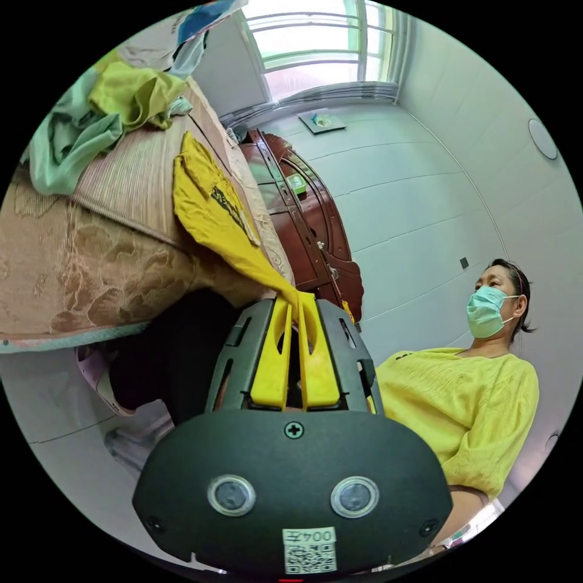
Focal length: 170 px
For this image, is the camera closer to the point at (x=294, y=251) or not, when compared with the point at (x=375, y=191)?
Yes.
Camera-to-point at (x=427, y=228) range?
1.21 m.
Can you estimate how far the point at (x=360, y=255) is from the point at (x=385, y=288)?
0.34 m.
is the point at (x=385, y=288) closer than 2 m to the camera
Yes.
Compute the norm of the vector from the point at (x=327, y=229) to the point at (x=316, y=247).
0.24 m.
Depth to the point at (x=316, y=247), please.
1.16 m.
